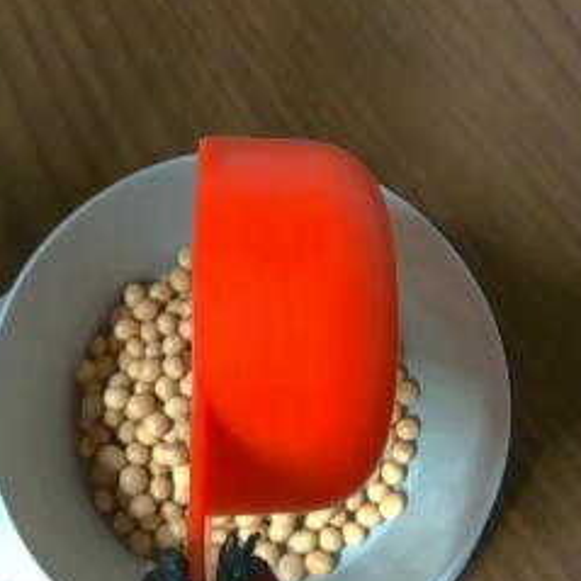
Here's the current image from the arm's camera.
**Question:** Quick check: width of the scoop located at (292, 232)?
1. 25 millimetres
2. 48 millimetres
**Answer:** 1

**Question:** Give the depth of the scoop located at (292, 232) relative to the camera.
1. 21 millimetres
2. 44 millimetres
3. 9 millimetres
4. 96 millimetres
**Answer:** 4

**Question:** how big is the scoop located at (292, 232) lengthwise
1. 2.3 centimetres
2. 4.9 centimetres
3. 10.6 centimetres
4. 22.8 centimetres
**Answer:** 2

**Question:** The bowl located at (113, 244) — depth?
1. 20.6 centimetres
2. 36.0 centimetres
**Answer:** 1

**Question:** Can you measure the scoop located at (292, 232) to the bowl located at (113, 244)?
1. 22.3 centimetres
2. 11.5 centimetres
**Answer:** 2

